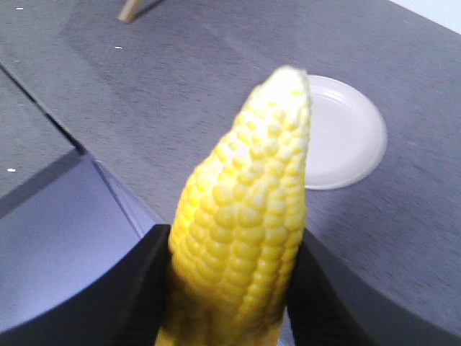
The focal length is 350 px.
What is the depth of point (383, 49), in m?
0.61
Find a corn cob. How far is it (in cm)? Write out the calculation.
Location: (235, 237)
Edge pixels: (180, 196), (304, 225)
Apparent size = √((304 - 180)² + (225 - 196)²) = 127 px
Actual size ≈ 3.7 cm
Depth = focal length × actual size / apparent size = 350 × 3.7 / 127 = 10.2 cm
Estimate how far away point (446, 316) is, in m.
0.40
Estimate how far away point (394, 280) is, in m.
0.42
